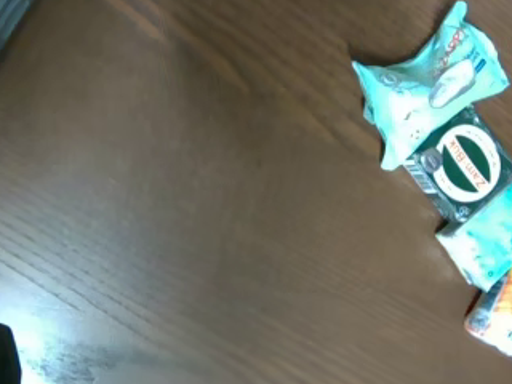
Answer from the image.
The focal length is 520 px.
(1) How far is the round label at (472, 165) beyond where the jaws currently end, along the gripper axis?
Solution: 27.0 centimeters
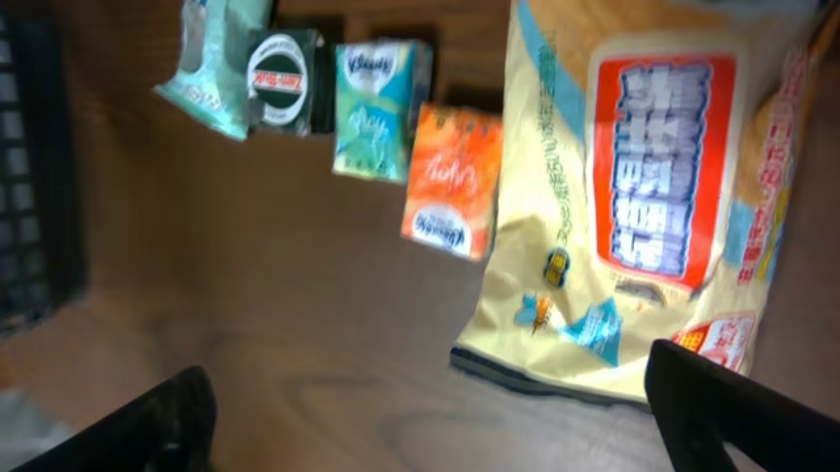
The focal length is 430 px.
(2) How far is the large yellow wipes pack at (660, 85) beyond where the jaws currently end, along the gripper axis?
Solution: 8.0 centimeters
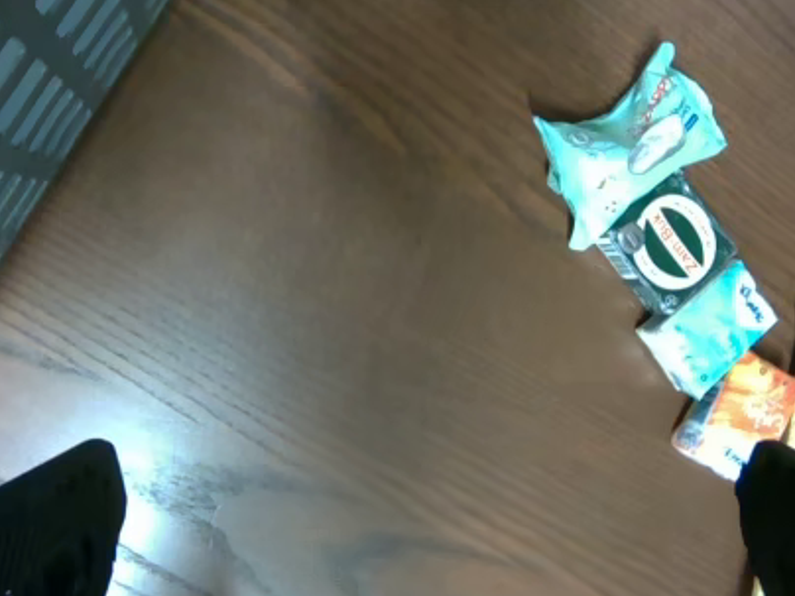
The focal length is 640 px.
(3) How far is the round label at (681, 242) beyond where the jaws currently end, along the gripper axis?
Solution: 27.1 centimeters
